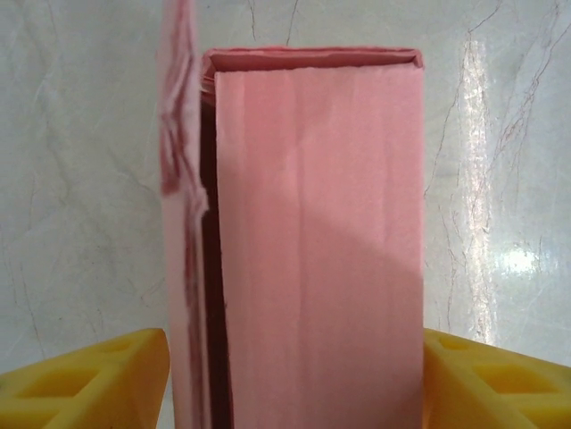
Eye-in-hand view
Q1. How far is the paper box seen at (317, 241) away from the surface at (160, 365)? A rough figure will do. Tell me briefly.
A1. Straight line: 55 millimeters.

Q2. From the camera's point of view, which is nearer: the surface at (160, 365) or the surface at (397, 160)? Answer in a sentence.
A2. It's the surface at (397, 160).

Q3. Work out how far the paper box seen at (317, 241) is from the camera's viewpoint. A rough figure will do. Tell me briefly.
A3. 67 millimeters or so.

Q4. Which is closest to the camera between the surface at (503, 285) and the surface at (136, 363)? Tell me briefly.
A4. The surface at (136, 363), I think.

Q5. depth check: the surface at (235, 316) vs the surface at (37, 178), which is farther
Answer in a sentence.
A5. It would be the surface at (37, 178).

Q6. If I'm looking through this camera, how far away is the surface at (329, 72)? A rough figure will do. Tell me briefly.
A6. Roughly 64 millimeters from the viewpoint.

